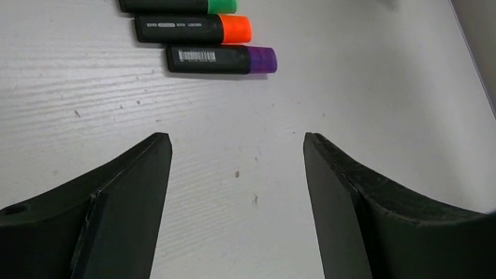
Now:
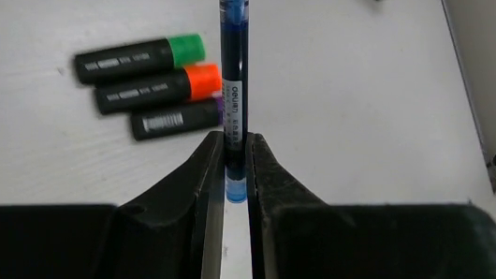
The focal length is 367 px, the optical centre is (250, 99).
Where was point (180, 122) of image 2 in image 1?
[212, 59]
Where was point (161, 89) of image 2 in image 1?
[196, 26]
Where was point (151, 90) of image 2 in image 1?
[186, 25]
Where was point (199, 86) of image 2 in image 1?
[231, 33]
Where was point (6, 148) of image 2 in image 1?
[50, 54]
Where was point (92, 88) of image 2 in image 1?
[132, 18]
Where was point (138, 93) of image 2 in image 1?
[174, 25]
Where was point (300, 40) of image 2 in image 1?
[323, 18]
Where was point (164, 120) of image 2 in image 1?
[198, 54]
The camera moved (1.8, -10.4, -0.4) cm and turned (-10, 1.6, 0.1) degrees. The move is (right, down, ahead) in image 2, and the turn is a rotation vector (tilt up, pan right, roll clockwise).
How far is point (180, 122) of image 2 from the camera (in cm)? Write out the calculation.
Same point in image 1: (212, 59)
Lens distortion: small
With the camera's turn undone = (212, 59) rotated by (10, -1.6, -0.1) degrees = (200, -8)
Shift in y = -8 − 122 = -130 px
Pixels from centre = -8 − 99 = -107 px
Depth = (focal length × move down − pixels from centre × move ahead) ÷ shift = (367 × (-10.4) − (-107) × (-0.4)) ÷ (-130) = (-3816.8 − 42.8) ÷ (-130) = -3859.6 ÷ (-130) = 29.7 cm
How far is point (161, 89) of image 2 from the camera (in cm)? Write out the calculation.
Same point in image 1: (196, 26)
Lens distortion: small
With the camera's turn undone = (196, 26) rotated by (10, -1.6, -0.1) degrees = (182, -44)
Shift in y = -44 − 89 = -133 px
Pixels from centre = -44 − 99 = -143 px
Depth = (focal length × move down − pixels from centre × move ahead) ÷ shift = (367 × (-10.4) − (-143) × (-0.4)) ÷ (-133) = (-3816.8 − 57.2) ÷ (-133) = -3874 ÷ (-133) = 29.1 cm
